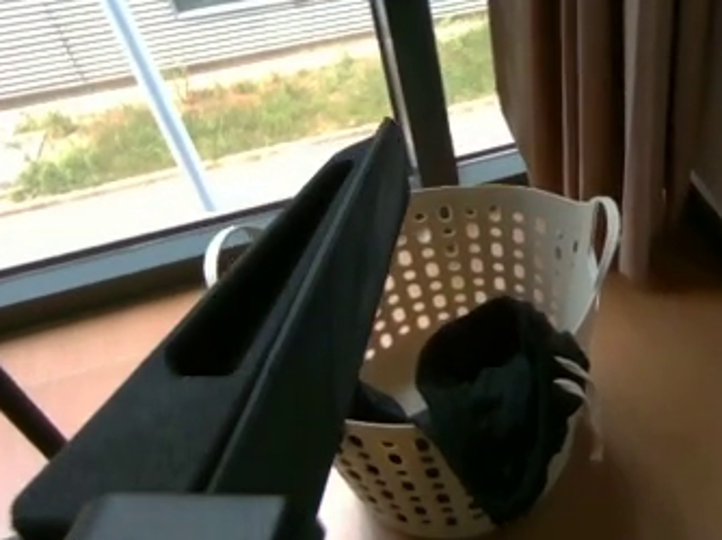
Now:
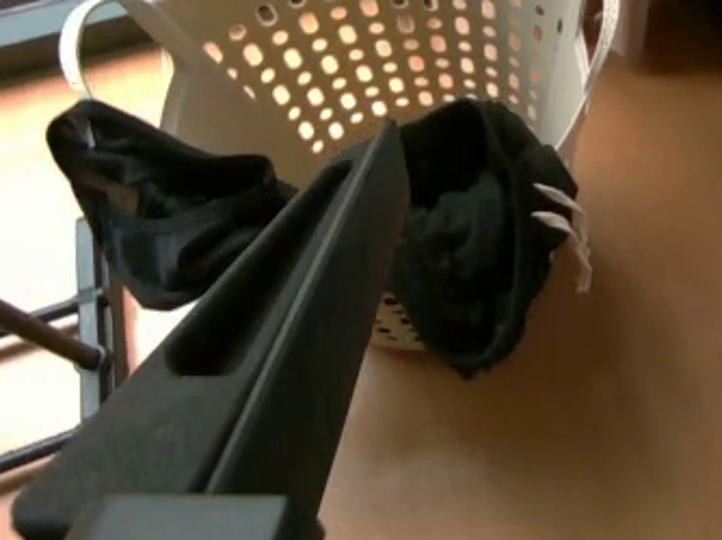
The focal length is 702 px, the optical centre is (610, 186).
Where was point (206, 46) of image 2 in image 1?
hidden
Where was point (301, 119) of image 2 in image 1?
hidden
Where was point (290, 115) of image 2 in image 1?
hidden
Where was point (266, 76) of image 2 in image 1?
hidden
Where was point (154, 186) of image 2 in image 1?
hidden
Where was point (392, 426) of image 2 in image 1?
out of view
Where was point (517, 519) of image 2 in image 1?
out of view
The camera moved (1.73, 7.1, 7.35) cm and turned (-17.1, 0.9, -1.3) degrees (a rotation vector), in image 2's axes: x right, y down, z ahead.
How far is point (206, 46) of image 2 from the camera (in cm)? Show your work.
Same point in image 1: hidden, so can't triangulate
Estimated depth: about 69.1 cm
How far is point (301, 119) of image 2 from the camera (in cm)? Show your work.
Same point in image 1: hidden, so can't triangulate
Estimated depth: about 80.6 cm
